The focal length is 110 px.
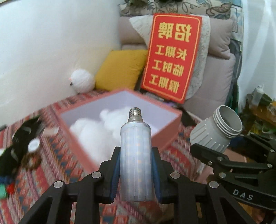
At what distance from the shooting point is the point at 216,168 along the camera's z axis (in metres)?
0.10

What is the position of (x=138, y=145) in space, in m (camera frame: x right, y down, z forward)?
(0.000, 0.030, 0.099)

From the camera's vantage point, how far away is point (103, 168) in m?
0.08

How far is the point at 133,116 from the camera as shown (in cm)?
12.6

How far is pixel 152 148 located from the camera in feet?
0.35

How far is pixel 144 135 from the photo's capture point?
0.11 meters

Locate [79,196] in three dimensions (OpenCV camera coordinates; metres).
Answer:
(-0.035, 0.050, 0.043)

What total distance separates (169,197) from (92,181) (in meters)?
0.05

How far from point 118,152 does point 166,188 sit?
5.9cm

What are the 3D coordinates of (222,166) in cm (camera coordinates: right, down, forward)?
(10.5, 6.6, 9.3)

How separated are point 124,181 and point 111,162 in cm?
2.1

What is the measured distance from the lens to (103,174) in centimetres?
6.9

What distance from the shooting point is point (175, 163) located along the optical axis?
0.32m

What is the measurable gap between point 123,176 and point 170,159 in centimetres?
29.2

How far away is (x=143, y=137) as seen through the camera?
4.11 inches

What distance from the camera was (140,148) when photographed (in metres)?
0.10

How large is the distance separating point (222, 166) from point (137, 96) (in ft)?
1.26

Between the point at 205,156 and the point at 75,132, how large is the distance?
12.65 inches
